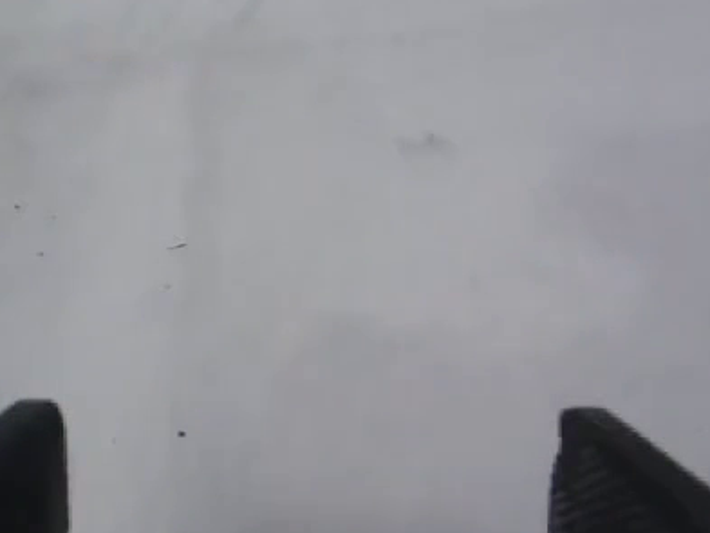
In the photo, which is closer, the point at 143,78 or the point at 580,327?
the point at 580,327

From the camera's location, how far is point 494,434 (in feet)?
0.612

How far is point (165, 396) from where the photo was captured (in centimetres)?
19.9

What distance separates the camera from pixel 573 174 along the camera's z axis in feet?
0.717

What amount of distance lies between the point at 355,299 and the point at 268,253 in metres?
0.026

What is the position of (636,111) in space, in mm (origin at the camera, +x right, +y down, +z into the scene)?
(71, -40, 226)

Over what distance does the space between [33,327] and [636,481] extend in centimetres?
15.8

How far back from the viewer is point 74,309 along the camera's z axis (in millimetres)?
214

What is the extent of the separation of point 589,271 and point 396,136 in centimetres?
6.1

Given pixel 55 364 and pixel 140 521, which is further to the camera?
pixel 55 364

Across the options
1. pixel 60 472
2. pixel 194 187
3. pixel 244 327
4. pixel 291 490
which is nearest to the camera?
pixel 60 472

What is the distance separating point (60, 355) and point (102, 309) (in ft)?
0.047

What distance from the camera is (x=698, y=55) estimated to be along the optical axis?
234 mm

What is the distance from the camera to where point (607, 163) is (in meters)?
0.219

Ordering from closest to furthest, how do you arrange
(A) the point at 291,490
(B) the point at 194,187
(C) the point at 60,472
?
(C) the point at 60,472, (A) the point at 291,490, (B) the point at 194,187

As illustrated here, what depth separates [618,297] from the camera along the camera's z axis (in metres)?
0.200

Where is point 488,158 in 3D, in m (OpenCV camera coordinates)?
(0.034, -0.027, 0.224)

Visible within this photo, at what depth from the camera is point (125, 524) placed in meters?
0.185

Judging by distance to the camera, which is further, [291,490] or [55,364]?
[55,364]

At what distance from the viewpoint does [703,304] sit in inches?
7.75

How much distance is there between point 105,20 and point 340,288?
12.4 cm

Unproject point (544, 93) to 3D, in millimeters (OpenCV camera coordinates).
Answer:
(50, -46, 233)
